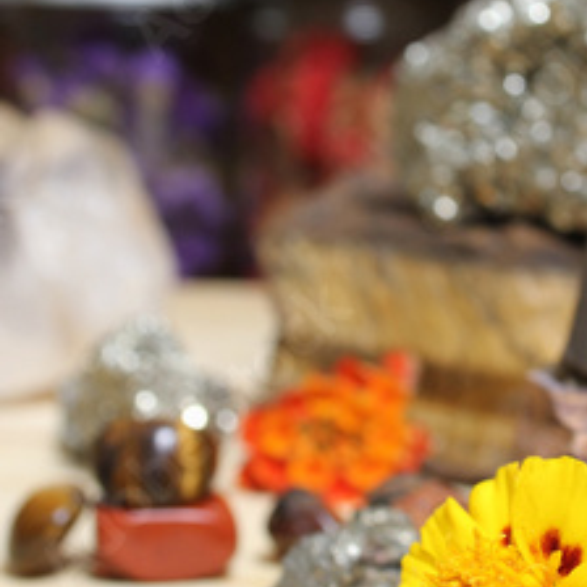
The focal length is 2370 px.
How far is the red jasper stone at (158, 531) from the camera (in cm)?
38.6
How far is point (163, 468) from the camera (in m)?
0.387
